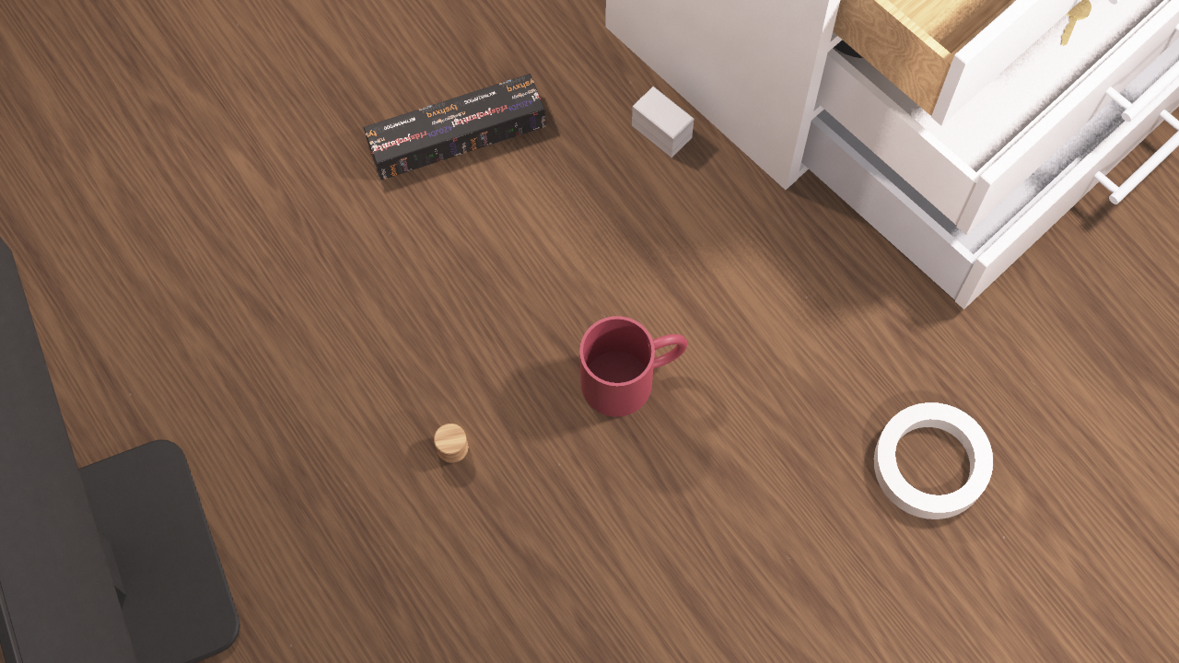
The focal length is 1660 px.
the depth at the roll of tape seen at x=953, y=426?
5.3 ft
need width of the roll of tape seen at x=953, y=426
0.4 ft
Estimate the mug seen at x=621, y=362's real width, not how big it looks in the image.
0.3 ft
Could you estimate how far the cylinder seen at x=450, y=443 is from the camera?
5.2 ft
